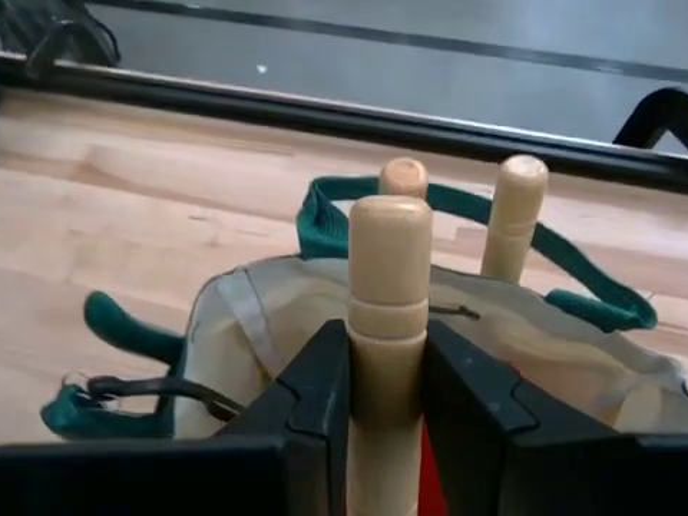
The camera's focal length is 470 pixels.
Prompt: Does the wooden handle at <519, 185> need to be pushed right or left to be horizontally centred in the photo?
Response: Left.

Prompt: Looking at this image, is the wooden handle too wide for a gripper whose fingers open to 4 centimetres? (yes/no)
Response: No.

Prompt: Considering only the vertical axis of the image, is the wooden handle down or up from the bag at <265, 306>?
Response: Up.

